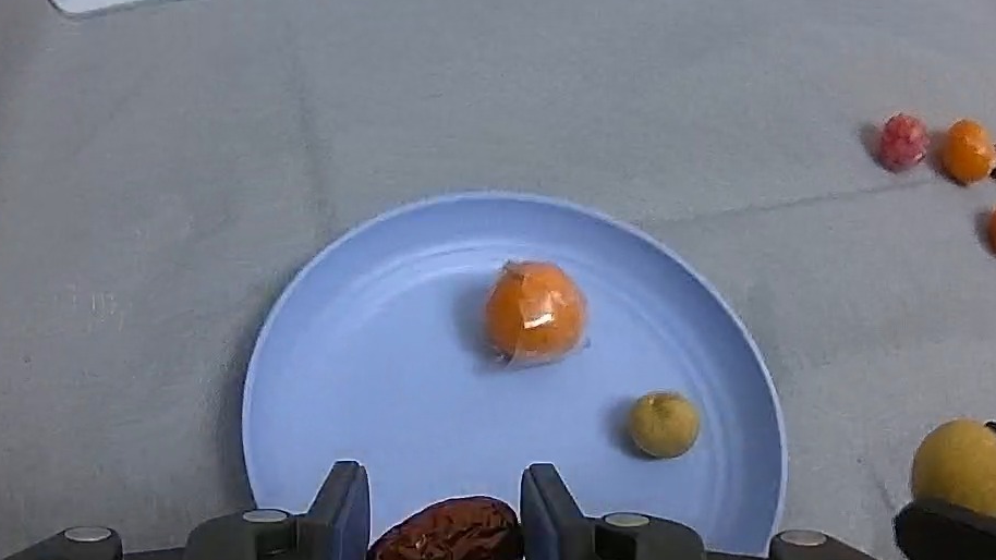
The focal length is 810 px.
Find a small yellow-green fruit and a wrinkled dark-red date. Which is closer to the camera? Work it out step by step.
Small yellow-green fruit: at (665, 426), depth ≈ 29.1 cm
Wrinkled dark-red date: at (444, 559), depth ≈ 12.5 cm
Comparison: 12.5 < 29.1
Closer: wrinkled dark-red date
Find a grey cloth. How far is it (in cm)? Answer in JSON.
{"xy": [147, 126], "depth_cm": 36.8}
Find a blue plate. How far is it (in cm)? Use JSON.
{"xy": [343, 366], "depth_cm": 30.3}
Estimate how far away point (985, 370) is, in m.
0.342
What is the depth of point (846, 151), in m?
0.418
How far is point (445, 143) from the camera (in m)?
0.385
